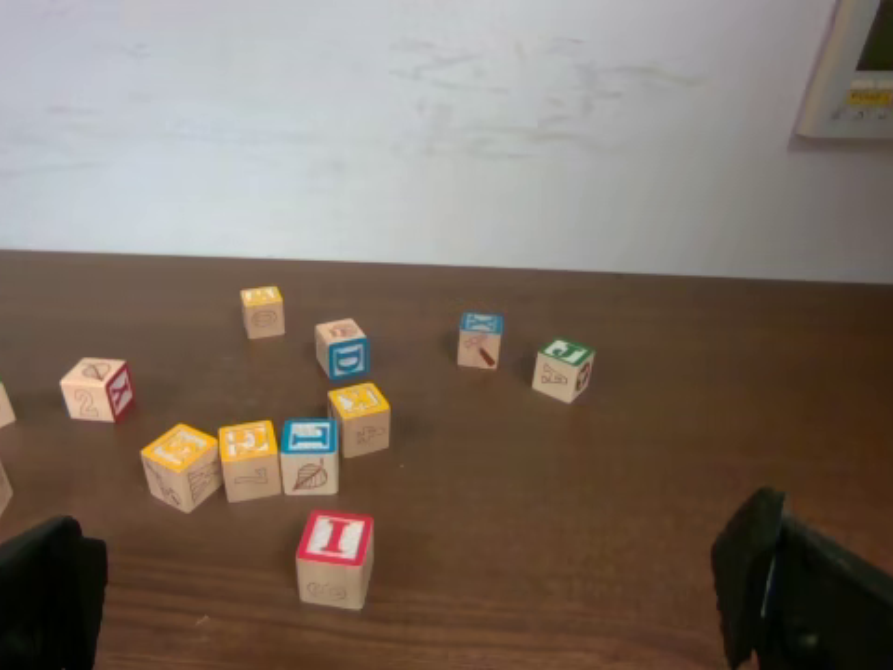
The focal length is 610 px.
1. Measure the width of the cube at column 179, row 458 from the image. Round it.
approximately 4 cm
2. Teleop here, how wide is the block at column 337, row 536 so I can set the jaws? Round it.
approximately 3 cm
